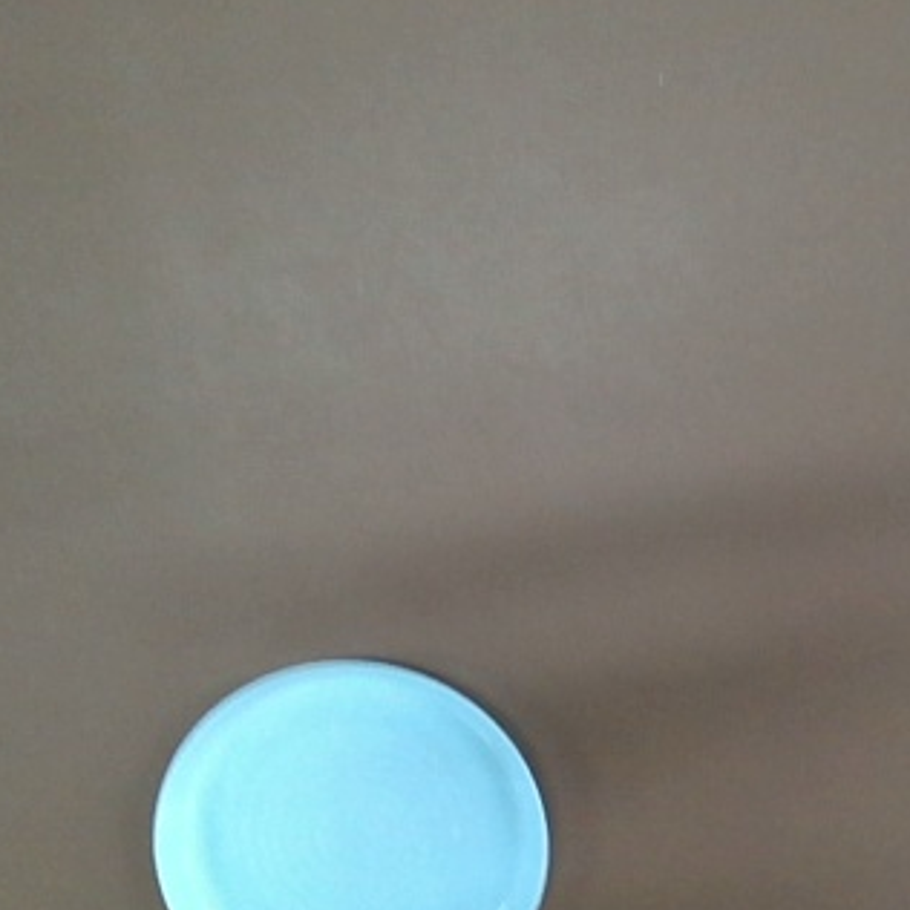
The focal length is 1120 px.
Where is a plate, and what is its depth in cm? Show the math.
Location: (349, 839)
Endpoints: (154, 845), (551, 845)
Size in the image = 551 - 154 = 397 px
Real size ≈ 18.9 cm
Depth = focal length × real size / size in the image = 1120 × 18.9 / 397 = 53.3 cm
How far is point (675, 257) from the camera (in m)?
0.502
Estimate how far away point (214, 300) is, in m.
0.493
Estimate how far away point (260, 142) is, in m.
0.481
